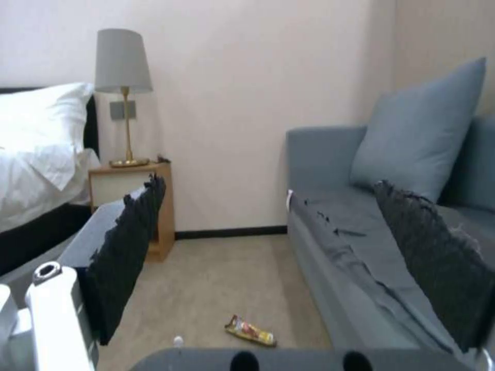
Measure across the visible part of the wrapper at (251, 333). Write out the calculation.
Real size ~ 20.1 cm
Edge pixels: (229, 322), (275, 346)
Size in the image = sqrt((275 - 229)**2 + (346 - 322)**2) = 52 px
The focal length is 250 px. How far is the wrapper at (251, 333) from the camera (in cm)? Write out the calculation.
Distance = focal length * real size / size in the image = 250 * 20.1 / 52 = 96.6 cm
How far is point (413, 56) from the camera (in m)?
1.538
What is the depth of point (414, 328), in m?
0.430
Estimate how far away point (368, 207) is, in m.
1.066
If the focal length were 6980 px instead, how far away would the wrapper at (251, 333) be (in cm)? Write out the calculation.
Distance = focal length * real size / size in the image = 6980 * 20.1 / 52 = 2698.0 cm
